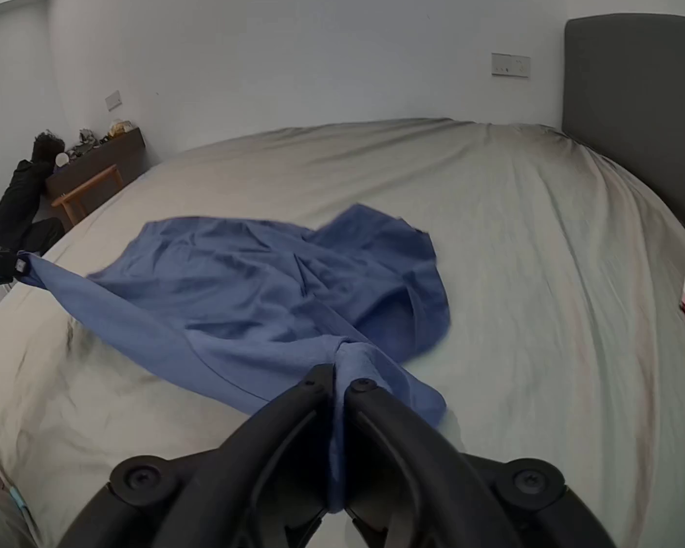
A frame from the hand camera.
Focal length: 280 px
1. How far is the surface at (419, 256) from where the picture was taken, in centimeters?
Around 35.6 centimeters
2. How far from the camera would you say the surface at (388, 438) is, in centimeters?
Around 6.6 centimeters
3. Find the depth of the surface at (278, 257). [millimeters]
Around 358 millimeters
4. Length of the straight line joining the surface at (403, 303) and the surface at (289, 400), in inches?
Around 8.9 inches
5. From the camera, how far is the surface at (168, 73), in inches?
Around 39.1 inches
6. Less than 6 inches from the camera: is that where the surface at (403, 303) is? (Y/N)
N
